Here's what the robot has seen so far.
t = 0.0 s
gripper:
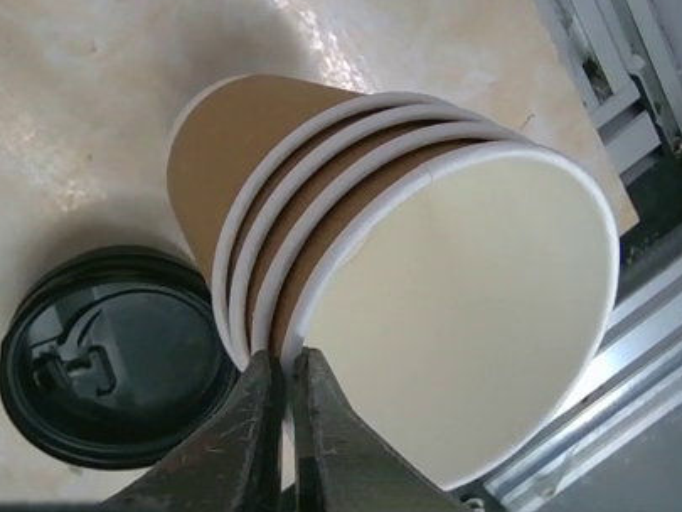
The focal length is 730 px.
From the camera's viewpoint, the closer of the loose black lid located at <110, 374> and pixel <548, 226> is pixel <548, 226>.
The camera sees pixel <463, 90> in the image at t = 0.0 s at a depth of 30.8 cm.
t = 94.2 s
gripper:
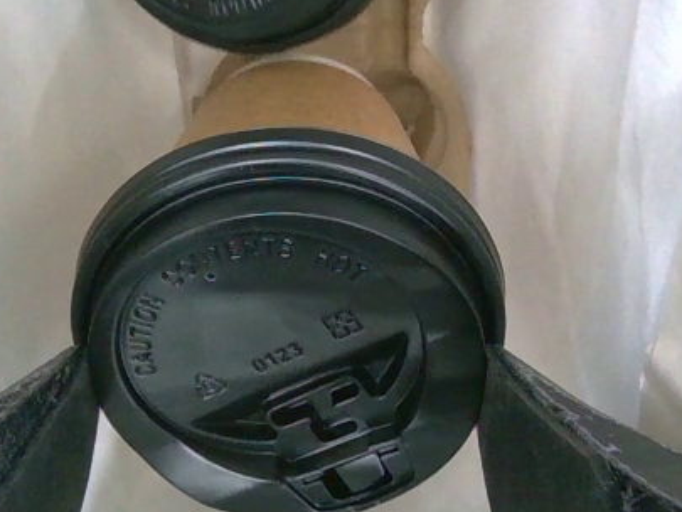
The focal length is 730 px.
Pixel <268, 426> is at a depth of 13.9 cm.
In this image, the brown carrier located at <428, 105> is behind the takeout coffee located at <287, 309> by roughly 10.5 cm.
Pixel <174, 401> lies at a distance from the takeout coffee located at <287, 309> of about 2.9 cm.
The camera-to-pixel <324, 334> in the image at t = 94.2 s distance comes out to 13.2 cm.
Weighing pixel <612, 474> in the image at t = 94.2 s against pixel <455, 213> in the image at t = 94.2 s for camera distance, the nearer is pixel <612, 474> in the image at t = 94.2 s.
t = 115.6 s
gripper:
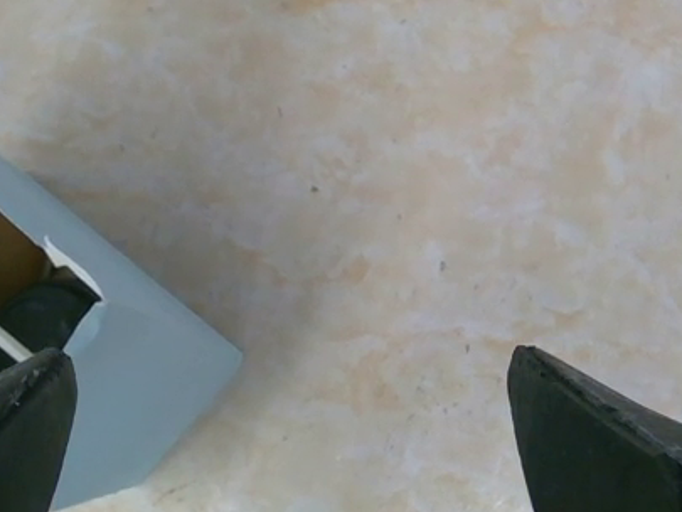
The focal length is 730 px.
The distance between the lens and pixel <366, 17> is 53.0 cm.
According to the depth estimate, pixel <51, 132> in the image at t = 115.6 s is 52.2 cm from the camera.
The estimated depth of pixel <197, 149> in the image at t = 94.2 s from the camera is 12.8 cm.
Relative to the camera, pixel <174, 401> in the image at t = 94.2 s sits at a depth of 13.5 cm.
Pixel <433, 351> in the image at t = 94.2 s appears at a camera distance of 13.5 cm.
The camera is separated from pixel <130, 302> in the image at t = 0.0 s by 27.5 cm.
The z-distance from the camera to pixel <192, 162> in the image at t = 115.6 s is 51.3 cm.
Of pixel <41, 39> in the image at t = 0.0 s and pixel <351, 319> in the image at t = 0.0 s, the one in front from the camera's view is pixel <351, 319> in the image at t = 0.0 s.
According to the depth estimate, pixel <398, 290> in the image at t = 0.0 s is 20.1 cm from the camera.
